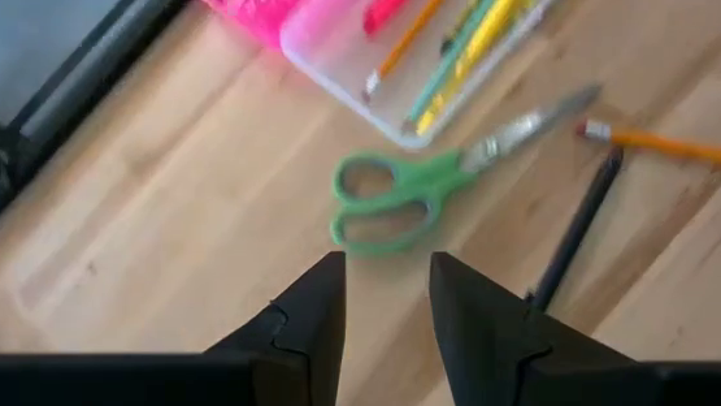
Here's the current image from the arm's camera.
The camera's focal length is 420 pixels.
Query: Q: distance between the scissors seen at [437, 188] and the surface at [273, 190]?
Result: 0.120 metres or so.
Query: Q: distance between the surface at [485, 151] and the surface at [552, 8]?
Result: 0.116 metres or so.
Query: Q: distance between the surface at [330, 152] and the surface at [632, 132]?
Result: 0.196 metres or so.
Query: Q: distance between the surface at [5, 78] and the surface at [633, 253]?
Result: 0.575 metres or so.
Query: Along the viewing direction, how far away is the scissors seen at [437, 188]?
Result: About 0.271 metres from the camera.
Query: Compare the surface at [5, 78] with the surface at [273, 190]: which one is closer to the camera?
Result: Pretty sure it's the surface at [273, 190].
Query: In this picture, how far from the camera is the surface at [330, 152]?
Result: Around 0.307 metres.
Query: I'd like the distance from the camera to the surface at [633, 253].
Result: The camera is 0.244 metres from the surface at [633, 253].
